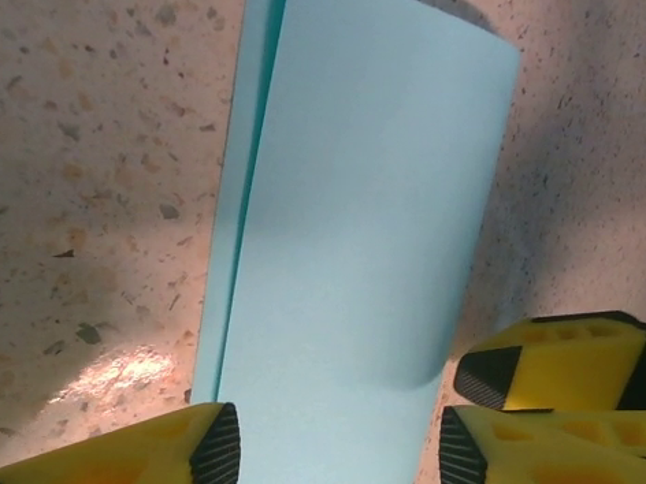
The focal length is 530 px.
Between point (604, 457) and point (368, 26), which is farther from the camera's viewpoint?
point (368, 26)

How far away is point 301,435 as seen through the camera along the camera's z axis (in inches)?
5.93

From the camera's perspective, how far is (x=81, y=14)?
0.269ft

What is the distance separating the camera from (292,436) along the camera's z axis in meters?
0.148

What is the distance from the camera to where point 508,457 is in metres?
0.070

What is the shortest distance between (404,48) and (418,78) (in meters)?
0.010

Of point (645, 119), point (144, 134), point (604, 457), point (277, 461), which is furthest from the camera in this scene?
point (645, 119)

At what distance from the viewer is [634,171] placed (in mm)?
313

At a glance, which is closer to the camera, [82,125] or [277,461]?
[82,125]

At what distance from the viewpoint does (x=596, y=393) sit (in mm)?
182

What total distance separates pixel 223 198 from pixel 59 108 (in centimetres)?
3.6

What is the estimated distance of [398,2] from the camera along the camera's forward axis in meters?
0.131

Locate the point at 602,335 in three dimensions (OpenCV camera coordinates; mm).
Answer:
(100, 34, 189)

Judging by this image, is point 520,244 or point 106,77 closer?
point 106,77

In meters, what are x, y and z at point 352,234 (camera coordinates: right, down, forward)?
(0.008, -0.002, 0.143)

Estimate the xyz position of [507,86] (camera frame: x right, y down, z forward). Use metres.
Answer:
(0.063, -0.053, 0.179)

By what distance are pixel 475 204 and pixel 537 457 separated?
0.124m

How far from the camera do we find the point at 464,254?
0.187 meters

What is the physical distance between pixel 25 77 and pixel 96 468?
57 mm

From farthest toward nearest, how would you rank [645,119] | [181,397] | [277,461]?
1. [645,119]
2. [277,461]
3. [181,397]

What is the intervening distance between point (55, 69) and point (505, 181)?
6.27 inches

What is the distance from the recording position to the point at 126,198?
0.313ft
